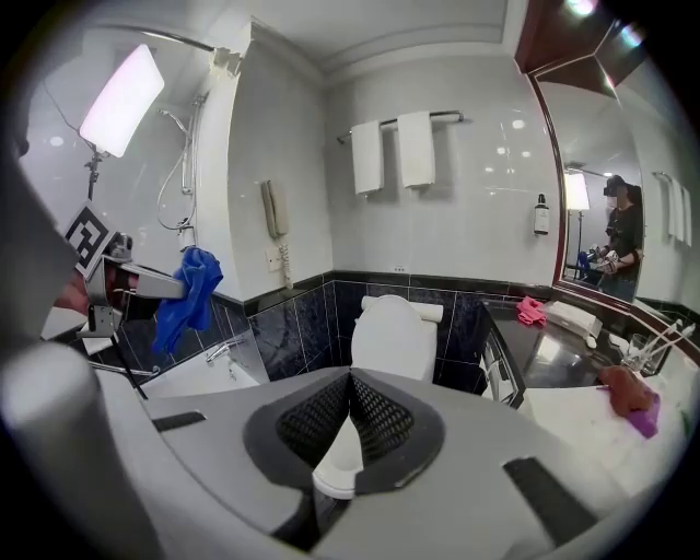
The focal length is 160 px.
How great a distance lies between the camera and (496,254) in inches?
22.87

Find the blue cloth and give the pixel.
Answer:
(187, 299)

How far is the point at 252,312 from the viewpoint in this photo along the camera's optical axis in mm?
560

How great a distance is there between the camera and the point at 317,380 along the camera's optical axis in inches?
3.48

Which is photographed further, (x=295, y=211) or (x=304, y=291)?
(x=304, y=291)

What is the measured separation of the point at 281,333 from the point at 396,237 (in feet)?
2.31

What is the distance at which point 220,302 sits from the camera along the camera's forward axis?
0.66 m

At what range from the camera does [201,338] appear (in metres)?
0.93

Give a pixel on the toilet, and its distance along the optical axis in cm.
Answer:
[391,334], 68.9 cm

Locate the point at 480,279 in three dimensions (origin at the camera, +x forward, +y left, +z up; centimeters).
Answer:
(64.1, -59.2, 2.6)

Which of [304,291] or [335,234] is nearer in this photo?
[304,291]

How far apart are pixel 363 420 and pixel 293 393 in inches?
1.99

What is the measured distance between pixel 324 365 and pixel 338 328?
0.885 feet

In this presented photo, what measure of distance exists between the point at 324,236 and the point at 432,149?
683 millimetres

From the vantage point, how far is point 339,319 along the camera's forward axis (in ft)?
3.62

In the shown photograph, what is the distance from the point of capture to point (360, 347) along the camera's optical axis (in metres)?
0.76

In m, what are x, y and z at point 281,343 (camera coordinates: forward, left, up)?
(0.699, 0.319, -0.271)

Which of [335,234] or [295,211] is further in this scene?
[335,234]

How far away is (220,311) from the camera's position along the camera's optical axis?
27.67 inches
